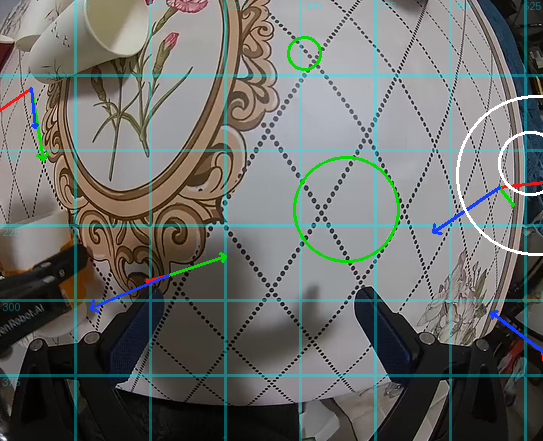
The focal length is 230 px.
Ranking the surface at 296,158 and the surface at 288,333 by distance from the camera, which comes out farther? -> surface at 288,333
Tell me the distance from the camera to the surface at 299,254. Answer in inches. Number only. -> 6.0
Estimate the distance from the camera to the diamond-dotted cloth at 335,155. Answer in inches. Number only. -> 5.6
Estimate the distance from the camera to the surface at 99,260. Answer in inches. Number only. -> 5.7
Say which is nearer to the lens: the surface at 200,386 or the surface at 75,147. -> surface at 75,147
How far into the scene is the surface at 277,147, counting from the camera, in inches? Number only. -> 5.4
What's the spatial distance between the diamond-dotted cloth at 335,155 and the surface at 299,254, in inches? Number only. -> 2.7
